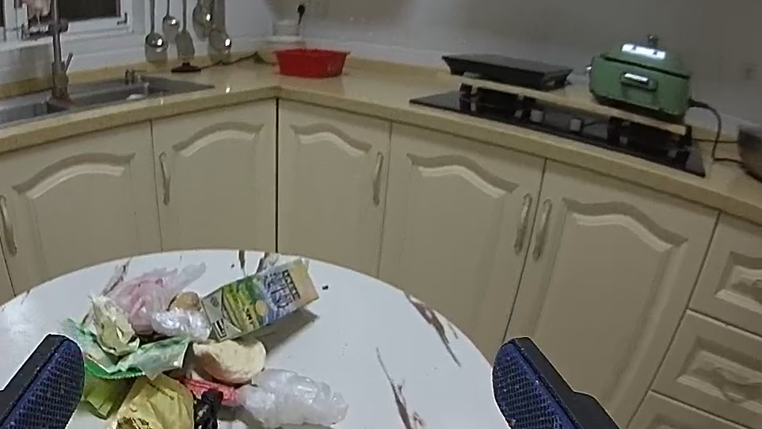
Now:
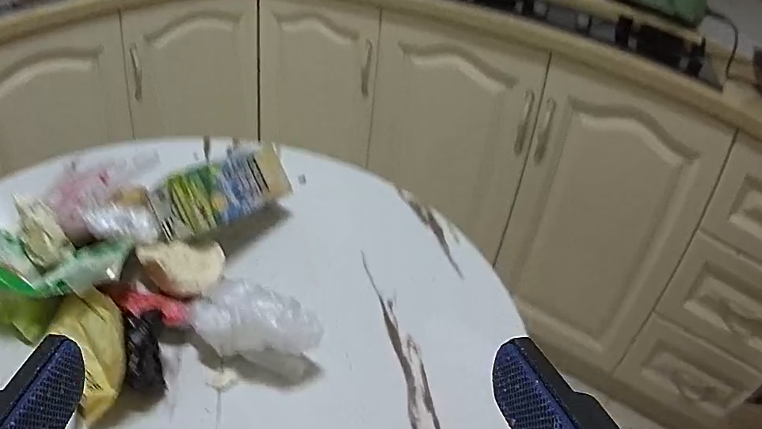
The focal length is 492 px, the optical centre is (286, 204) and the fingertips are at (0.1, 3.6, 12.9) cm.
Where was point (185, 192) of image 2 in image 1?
[235, 299]
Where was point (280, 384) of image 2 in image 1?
out of view
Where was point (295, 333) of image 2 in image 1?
[327, 409]
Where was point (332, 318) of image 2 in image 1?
[353, 399]
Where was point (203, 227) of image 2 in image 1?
[248, 328]
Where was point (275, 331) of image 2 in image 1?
[312, 408]
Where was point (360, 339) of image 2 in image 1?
[375, 416]
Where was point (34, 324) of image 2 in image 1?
[107, 402]
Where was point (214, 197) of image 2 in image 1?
[257, 304]
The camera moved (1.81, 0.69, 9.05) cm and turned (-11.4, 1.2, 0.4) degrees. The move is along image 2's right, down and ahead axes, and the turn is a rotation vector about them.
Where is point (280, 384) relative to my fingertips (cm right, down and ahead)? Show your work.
Same point in image 1: out of view, so can't triangulate
Estimated depth ≈ 29.3 cm
Right of the camera ≈ -0.4 cm
Down from the camera ≈ 11.2 cm
Offset = (right, down, depth) - fingertips = (-0.4, 11.2, 29.3) - (0.1, 3.6, 12.9) = (-0.5, 7.6, 16.4) cm
Between the fingers? no
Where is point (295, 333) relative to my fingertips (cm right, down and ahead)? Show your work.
Same point in image 1: (327, 409)
Lens distortion: too large to triangulate
Estimated depth ≈ 28.5 cm
Right of the camera = (x - centre x) * depth / focal length = (295 - 286) * 28.5 / 492 = 0.5 cm
Down from the camera = (y - centre y) * depth / focal length = (333 - 204) * 28.5 / 492 = 7.5 cm
Offset = (right, down, depth) - fingertips = (0.5, 7.5, 28.5) - (0.1, 3.6, 12.9) = (0.4, 3.9, 15.6) cm
Between the fingers? no
